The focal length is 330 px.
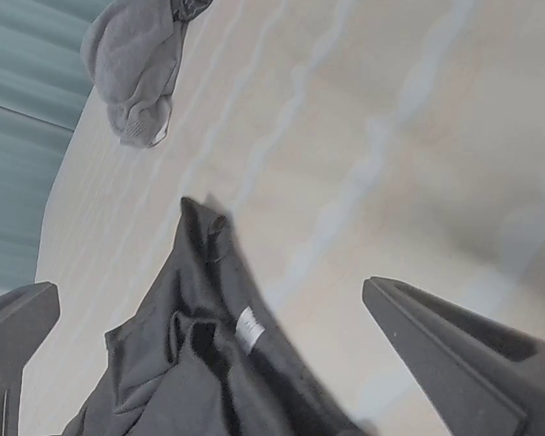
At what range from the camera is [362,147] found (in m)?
0.169

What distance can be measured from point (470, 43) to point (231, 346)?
198mm

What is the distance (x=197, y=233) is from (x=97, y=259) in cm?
32.7

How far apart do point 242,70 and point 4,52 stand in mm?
1587

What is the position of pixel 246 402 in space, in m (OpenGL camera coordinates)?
(-0.011, -0.100, -0.180)

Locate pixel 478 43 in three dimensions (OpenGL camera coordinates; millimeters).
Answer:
(94, 69, -126)

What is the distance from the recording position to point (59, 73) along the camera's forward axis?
4.268ft

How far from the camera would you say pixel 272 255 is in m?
0.207

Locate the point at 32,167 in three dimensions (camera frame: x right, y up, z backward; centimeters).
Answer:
(-134.8, 22.1, -158.4)

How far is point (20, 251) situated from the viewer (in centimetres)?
198.9

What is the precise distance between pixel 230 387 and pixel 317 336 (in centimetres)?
6.3

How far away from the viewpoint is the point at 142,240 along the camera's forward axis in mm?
364

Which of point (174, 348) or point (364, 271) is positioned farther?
point (174, 348)

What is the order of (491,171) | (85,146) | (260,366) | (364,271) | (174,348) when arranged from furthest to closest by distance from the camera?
(85,146)
(174,348)
(260,366)
(364,271)
(491,171)

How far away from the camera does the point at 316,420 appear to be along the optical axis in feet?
0.488

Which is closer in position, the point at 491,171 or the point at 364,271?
the point at 491,171

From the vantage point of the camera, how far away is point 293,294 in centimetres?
18.9

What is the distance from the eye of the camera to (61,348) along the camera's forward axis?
22.30 inches

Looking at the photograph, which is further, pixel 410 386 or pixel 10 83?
pixel 10 83

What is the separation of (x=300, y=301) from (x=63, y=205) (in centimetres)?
100.6

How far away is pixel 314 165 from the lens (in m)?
0.192

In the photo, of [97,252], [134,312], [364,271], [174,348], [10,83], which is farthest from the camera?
[10,83]

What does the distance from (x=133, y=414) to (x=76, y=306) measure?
0.350 m
